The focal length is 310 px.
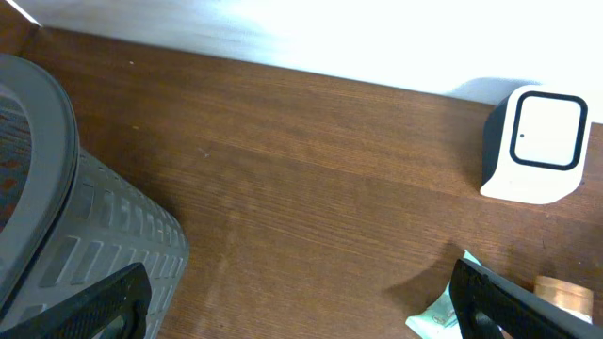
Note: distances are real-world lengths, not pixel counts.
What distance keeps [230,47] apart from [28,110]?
1.200 feet

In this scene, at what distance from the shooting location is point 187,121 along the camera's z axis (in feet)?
1.549

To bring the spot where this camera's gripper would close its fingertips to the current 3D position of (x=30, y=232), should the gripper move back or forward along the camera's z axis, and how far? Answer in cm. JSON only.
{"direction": "forward", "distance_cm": 4.5}

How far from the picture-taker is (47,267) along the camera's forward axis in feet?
0.532

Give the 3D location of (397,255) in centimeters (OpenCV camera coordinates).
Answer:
(11.9, 10.8, 38.6)

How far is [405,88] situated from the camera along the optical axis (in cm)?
46.8

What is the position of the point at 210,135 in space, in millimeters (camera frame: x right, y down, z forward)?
(-139, -53, 462)

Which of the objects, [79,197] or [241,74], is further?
[241,74]

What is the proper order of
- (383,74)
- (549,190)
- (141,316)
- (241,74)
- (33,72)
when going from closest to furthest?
(141,316) → (33,72) → (549,190) → (383,74) → (241,74)

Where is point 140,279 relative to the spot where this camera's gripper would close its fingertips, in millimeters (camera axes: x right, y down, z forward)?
(-47, -1, -5)

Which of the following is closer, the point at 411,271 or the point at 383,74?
the point at 411,271

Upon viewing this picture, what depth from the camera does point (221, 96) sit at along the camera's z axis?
48.4 cm

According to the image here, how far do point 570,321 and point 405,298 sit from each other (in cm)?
33.7

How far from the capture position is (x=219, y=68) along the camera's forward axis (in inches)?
19.81

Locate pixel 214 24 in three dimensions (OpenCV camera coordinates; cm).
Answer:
(-13.1, -21.7, 45.0)

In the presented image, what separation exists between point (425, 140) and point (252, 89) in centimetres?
27.2

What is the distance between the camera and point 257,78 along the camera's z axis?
0.492 metres

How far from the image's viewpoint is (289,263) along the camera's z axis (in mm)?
391

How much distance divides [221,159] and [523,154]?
1.263 feet

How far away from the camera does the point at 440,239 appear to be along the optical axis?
1.277 ft

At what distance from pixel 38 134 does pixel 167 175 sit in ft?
0.958

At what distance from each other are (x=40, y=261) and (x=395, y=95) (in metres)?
0.444

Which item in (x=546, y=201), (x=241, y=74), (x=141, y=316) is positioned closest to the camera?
(x=141, y=316)

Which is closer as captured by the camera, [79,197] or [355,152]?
[79,197]

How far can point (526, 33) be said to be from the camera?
0.335 m

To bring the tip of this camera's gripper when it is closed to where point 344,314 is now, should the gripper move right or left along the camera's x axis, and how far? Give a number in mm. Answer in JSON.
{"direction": "right", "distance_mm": 51}

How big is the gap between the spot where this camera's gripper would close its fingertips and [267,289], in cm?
31.1
